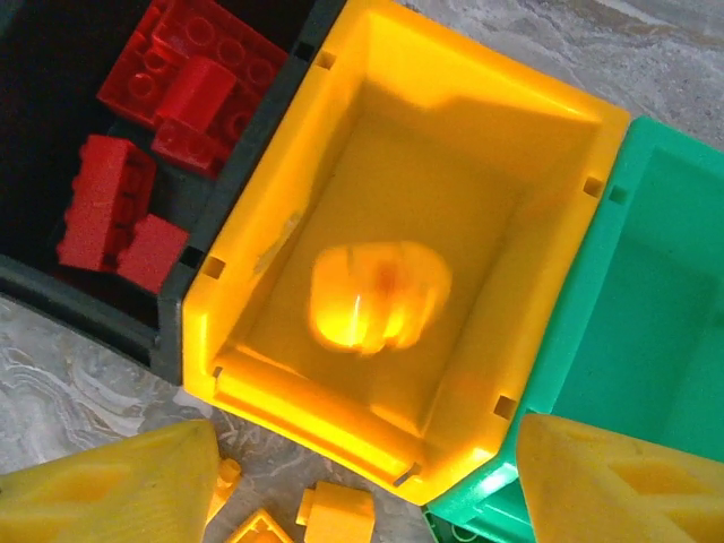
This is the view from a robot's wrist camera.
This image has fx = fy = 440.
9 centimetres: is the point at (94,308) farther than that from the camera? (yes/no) Yes.
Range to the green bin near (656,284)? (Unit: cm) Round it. The camera is 24 centimetres from the green bin near (656,284).
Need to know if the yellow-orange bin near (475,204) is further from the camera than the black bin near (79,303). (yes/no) Yes.
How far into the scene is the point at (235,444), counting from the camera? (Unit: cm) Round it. Roughly 23 centimetres.
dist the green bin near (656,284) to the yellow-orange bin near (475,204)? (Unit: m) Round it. Looks like 0.11 metres.
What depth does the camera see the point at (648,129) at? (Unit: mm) The camera is 168 millimetres from the point at (648,129).
